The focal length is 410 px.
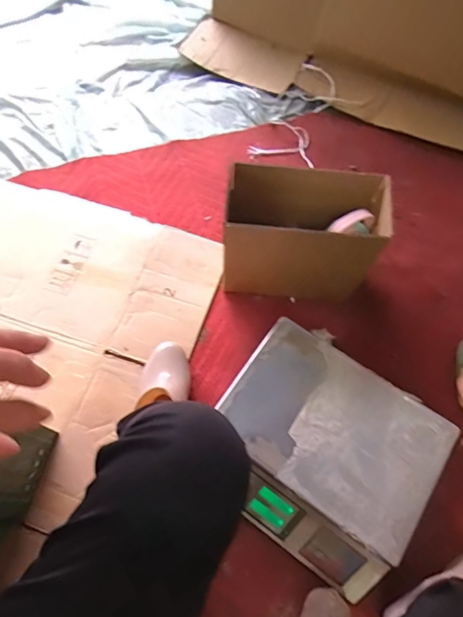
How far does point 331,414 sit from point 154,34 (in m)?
1.22

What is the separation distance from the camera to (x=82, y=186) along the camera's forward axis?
0.98 metres

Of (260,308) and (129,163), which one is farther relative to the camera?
(129,163)

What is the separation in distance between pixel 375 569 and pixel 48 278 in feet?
2.61

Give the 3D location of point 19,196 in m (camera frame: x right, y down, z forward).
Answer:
(-0.502, -0.267, 0.976)

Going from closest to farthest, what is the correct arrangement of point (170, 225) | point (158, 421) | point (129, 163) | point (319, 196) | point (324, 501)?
point (158, 421) → point (324, 501) → point (319, 196) → point (170, 225) → point (129, 163)

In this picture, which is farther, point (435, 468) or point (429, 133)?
point (429, 133)

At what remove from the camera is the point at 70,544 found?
305 millimetres

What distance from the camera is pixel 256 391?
0.67m

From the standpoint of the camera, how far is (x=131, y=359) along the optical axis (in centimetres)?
78.1

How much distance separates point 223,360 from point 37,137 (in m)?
0.82

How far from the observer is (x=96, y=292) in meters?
0.85

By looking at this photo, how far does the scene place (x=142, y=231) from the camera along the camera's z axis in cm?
90.4

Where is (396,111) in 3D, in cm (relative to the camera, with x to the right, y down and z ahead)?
(43.5, -51.8, 108.2)

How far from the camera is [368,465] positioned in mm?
621

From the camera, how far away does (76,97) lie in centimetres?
112.0

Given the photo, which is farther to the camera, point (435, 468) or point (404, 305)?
point (404, 305)

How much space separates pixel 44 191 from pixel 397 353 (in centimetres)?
86.9

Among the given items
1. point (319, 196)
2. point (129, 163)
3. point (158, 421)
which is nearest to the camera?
point (158, 421)

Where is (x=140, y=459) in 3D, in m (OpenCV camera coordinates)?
(-0.069, 0.114, 0.312)

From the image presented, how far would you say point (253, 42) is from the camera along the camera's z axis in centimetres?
126.6

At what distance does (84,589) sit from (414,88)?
1285 millimetres

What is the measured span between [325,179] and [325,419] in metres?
0.42
